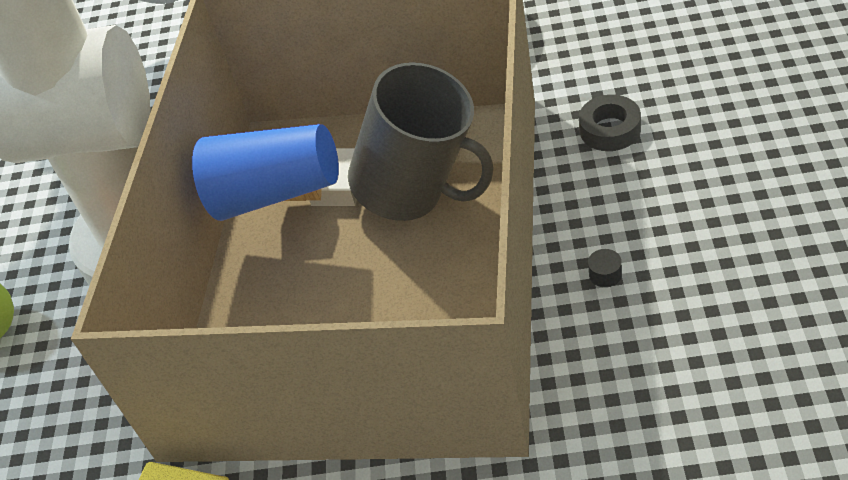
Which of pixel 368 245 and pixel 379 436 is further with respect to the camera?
pixel 368 245

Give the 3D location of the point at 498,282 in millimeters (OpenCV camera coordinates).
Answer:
(49, 28, 719)

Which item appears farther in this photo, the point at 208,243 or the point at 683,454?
the point at 208,243

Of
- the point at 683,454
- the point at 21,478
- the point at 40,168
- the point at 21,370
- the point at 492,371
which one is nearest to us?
the point at 492,371

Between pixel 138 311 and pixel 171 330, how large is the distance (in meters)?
0.116

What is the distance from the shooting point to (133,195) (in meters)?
0.845

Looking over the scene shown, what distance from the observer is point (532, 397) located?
856mm

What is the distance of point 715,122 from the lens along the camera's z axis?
1020mm

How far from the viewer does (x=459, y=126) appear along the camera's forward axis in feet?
3.144

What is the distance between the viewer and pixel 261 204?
0.932 metres

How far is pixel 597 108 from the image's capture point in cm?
103.2

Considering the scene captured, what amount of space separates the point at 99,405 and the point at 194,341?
0.230 m

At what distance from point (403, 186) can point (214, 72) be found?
0.757 feet

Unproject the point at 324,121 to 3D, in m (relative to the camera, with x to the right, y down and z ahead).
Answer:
(-0.102, -0.121, 1.108)

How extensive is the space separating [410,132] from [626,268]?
240mm

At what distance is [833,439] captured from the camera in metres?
0.790

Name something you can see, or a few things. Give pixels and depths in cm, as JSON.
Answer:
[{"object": "mug", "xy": [404, 160], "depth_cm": 91.7}, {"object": "cup", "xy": [262, 168], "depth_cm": 90.8}]

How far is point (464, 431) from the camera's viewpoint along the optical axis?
80.1 centimetres
